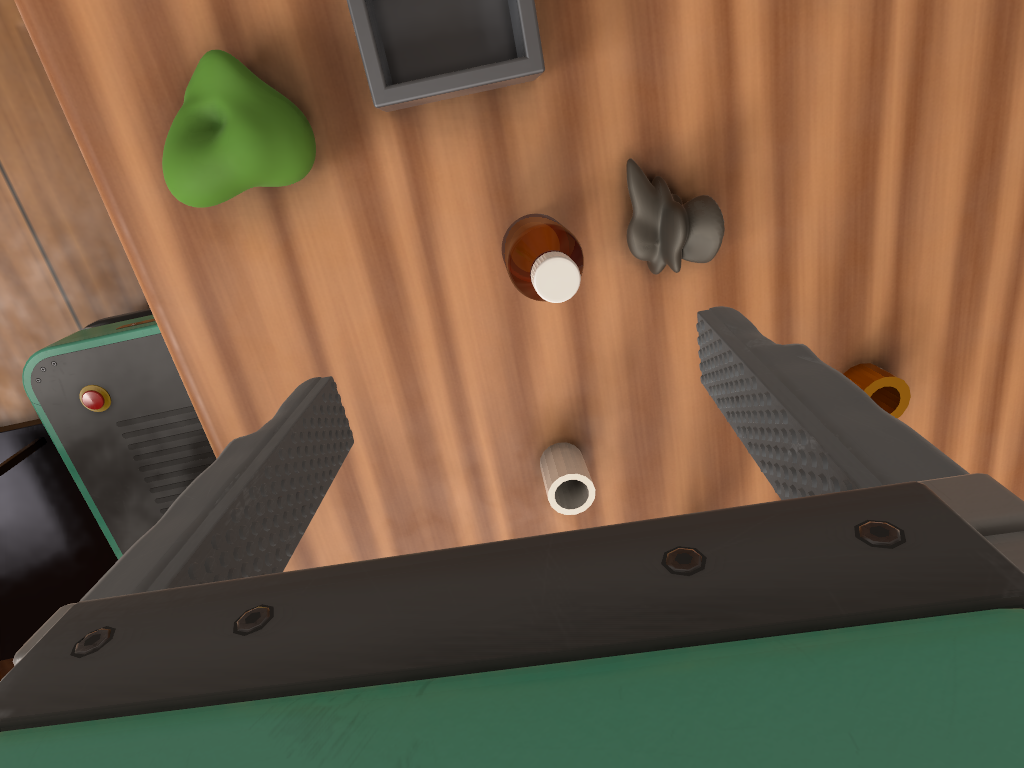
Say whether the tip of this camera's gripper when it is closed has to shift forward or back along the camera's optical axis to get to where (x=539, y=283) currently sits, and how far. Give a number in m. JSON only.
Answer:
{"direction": "forward", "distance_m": 0.141}

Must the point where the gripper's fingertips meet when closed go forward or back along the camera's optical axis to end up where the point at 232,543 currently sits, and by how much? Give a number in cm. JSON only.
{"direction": "back", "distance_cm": 6.6}

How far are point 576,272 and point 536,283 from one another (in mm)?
22

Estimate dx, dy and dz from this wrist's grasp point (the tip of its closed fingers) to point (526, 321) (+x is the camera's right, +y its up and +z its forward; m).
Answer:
(0.009, 0.045, 0.262)

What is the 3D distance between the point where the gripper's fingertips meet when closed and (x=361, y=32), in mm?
252

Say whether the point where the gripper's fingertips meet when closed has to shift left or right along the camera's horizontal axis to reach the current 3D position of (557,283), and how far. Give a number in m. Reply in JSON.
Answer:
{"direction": "right", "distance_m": 0.023}

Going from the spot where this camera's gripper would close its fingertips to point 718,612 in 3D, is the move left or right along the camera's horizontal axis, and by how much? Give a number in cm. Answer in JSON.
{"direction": "right", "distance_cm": 1.9}

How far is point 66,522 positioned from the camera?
1.30m

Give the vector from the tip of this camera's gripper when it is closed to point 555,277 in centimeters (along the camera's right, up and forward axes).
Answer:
(2.2, 5.6, 14.0)

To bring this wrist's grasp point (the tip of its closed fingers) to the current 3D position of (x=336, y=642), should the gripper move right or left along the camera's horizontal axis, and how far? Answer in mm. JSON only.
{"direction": "left", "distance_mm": 20}

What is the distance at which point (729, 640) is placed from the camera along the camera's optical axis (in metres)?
0.06

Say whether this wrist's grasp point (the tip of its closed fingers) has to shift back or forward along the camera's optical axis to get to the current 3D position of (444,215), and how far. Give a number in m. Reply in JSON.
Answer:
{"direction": "forward", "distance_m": 0.230}

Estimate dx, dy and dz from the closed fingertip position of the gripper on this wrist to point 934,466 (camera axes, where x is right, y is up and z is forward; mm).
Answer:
(61, -14, -96)

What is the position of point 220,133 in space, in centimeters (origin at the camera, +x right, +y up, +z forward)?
(-16.5, 14.2, 34.1)

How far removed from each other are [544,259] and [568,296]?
0.02 m

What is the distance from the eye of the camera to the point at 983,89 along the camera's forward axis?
41.2cm

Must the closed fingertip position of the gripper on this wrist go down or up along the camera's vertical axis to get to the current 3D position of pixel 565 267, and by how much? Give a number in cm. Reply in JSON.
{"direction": "up", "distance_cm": 6.1}

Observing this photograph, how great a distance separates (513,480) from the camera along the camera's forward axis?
498 mm

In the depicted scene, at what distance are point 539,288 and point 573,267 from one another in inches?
0.84

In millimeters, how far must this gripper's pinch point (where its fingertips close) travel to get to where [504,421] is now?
293
